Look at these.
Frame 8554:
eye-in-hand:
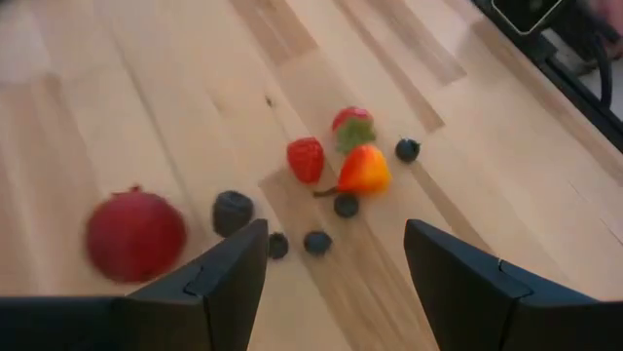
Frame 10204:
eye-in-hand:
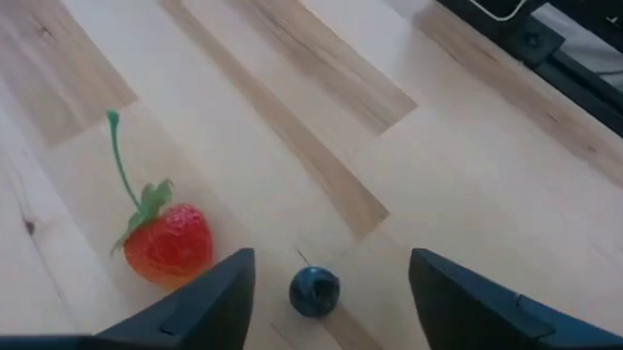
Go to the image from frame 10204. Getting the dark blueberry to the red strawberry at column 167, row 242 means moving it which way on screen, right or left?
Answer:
Left
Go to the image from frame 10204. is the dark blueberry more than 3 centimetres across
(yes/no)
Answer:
No
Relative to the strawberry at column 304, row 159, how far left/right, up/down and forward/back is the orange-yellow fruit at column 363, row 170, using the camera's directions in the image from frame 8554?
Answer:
3.4 centimetres to the right / 0.7 centimetres down / 0.9 centimetres back
